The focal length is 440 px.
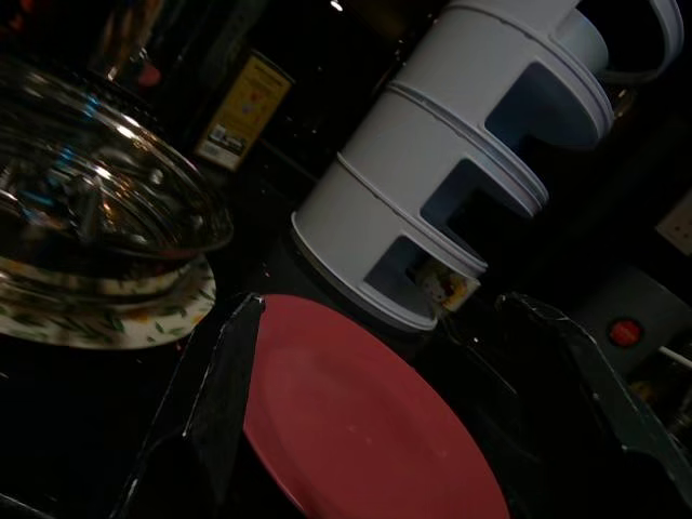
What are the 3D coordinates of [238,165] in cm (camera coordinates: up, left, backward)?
(11.8, 14.8, -60.0)

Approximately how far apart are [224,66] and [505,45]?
0.29 meters

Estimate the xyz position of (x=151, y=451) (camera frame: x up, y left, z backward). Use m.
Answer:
(-0.028, 0.027, -0.062)

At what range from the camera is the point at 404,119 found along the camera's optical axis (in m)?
0.47

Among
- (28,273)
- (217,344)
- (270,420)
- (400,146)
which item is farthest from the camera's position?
(400,146)

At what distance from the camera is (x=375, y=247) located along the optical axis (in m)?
0.48

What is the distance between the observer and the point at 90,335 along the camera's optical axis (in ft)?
0.67

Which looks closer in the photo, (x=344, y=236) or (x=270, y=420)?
(x=270, y=420)

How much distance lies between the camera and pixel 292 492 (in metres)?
0.18

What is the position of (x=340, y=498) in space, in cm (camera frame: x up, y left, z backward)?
(-12.8, 0.4, -23.0)

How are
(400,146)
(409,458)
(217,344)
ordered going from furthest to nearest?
(400,146) → (409,458) → (217,344)

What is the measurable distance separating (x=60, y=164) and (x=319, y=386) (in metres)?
0.21

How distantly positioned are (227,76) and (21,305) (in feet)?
1.31

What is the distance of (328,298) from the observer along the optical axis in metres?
0.47

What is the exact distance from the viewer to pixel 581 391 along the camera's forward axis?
7.1 cm

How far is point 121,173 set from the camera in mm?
289

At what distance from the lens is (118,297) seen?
0.22 meters

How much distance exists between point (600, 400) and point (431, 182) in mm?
408

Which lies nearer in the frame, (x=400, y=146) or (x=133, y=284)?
(x=133, y=284)

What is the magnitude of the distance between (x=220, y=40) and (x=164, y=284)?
308 millimetres

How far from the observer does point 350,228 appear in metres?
0.49

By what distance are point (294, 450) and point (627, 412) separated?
205mm

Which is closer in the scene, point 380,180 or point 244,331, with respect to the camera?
point 244,331
